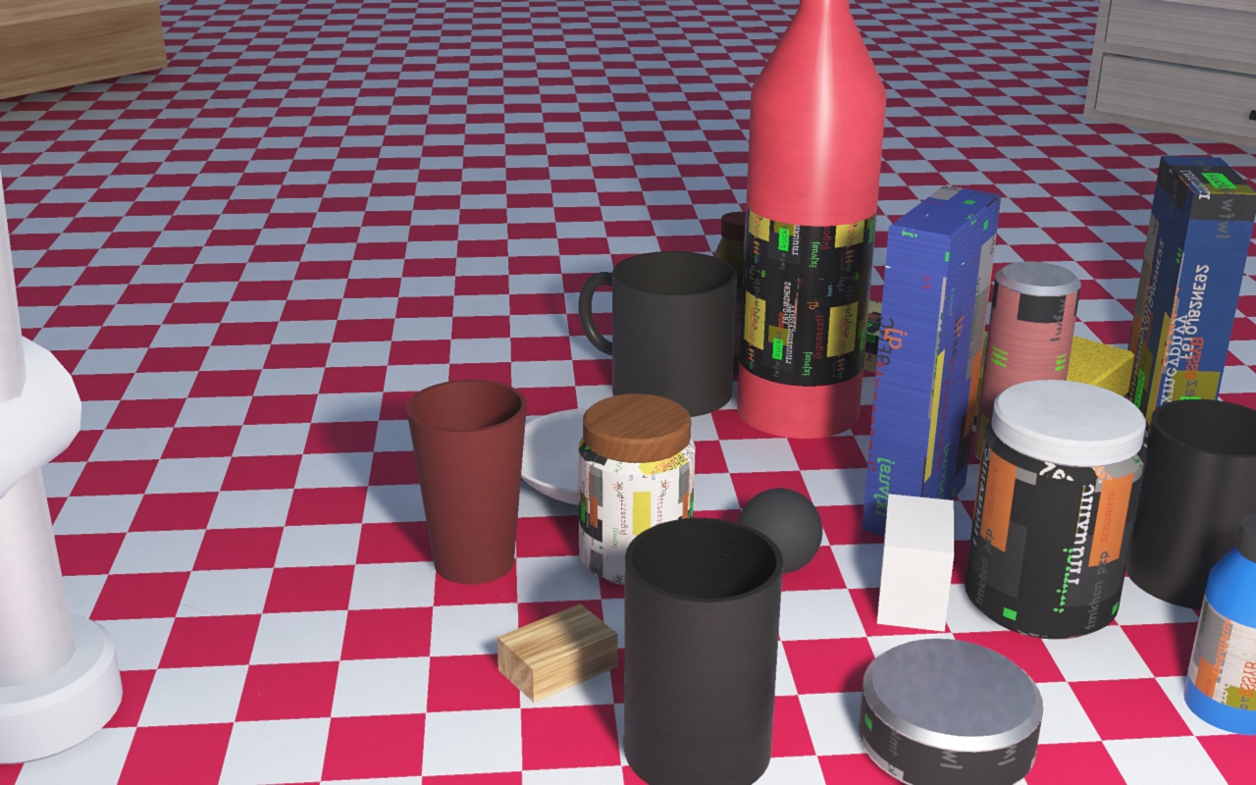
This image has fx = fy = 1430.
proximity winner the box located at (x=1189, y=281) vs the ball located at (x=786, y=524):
the ball
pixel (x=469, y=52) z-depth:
2.102 m
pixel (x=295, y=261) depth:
1.303 m
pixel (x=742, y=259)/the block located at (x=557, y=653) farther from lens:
pixel (x=742, y=259)
